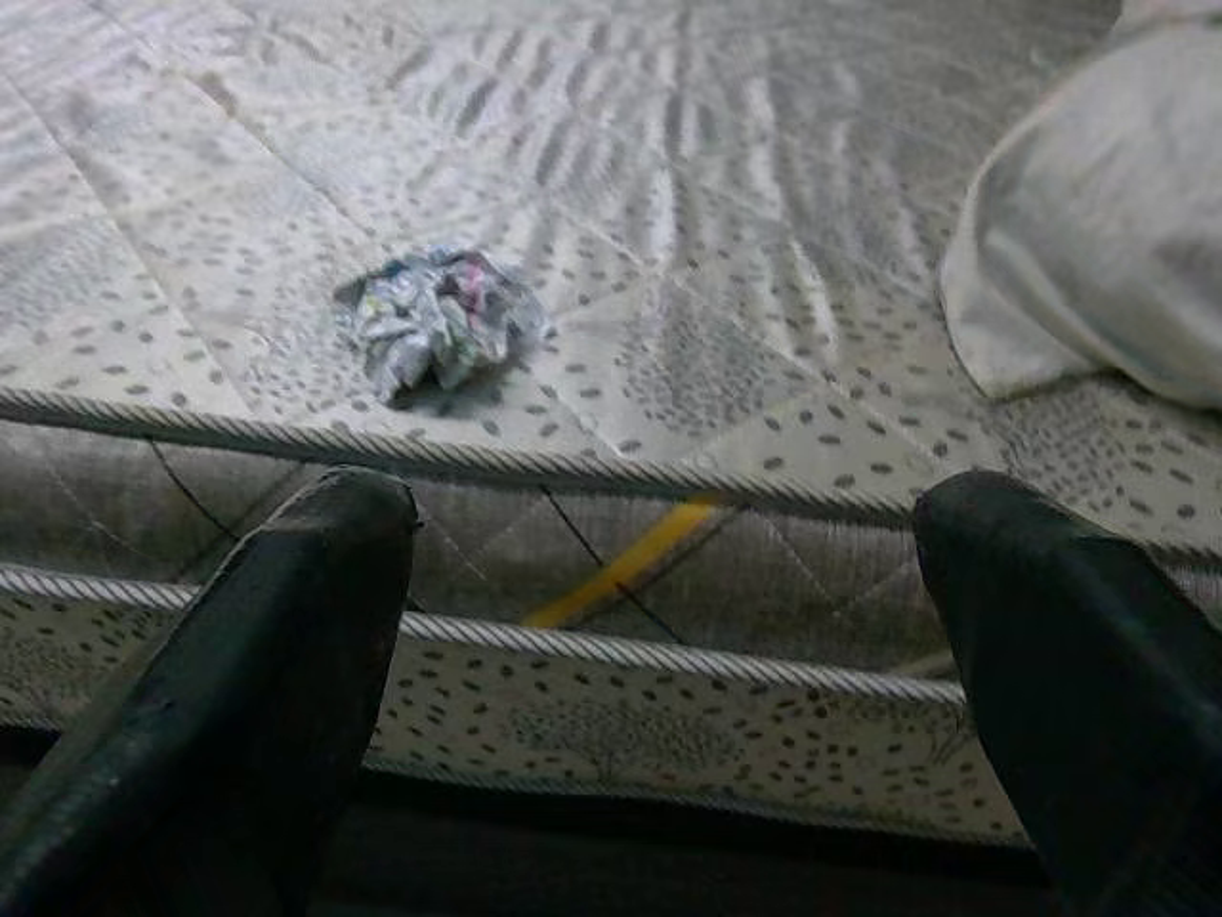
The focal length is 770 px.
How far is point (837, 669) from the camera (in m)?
0.306
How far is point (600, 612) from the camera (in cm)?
30.1
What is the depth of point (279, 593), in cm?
6.6
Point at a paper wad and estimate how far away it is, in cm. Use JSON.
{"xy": [436, 314], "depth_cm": 30.5}
